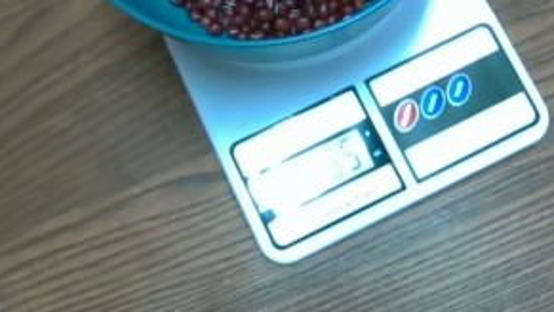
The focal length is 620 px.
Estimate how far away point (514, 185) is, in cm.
30.2
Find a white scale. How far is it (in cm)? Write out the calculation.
Position in the image: (349, 130)
Edge pixels: (217, 156), (499, 27)
Size in pixels = sqrt((499 - 217)^2 + (156 - 27)^2) = 310 px
True size ≈ 15.1 cm
Depth = focal length * true size / size in pixels = 620 * 15.1 / 310 = 30.2 cm
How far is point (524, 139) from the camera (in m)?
0.293
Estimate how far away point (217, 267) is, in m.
0.302
